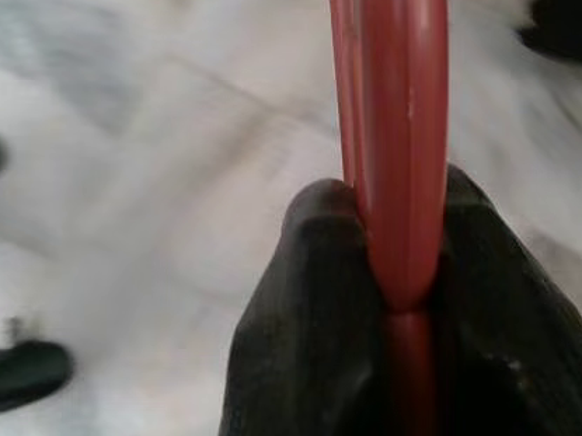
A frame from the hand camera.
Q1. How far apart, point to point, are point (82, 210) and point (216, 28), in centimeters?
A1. 32.7 cm

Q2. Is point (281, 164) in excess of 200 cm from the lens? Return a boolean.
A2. False

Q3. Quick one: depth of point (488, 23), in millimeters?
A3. 901 mm

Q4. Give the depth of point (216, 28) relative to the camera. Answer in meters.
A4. 0.850 m

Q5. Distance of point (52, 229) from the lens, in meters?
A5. 0.743 m

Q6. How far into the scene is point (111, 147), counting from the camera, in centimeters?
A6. 77.9 cm

